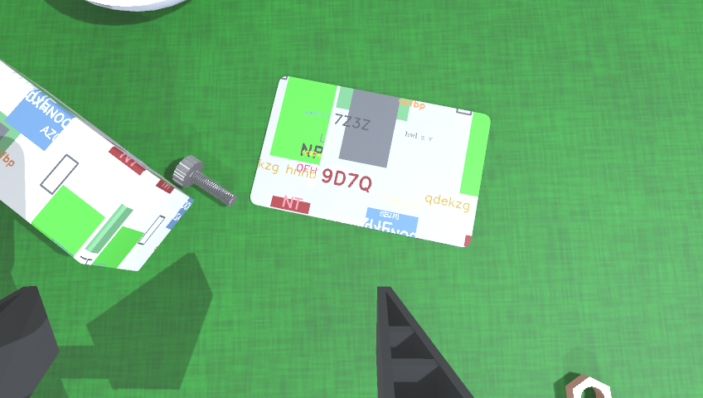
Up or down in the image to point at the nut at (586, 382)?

down

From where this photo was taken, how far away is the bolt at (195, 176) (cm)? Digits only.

19.2

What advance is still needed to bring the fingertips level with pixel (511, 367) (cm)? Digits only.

5.9

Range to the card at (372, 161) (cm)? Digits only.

20.1

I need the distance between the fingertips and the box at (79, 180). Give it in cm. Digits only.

8.4

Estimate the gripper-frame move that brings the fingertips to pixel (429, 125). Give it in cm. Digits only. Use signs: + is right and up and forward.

(5.7, 0.2, 11.5)

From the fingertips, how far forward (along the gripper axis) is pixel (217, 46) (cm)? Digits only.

13.6

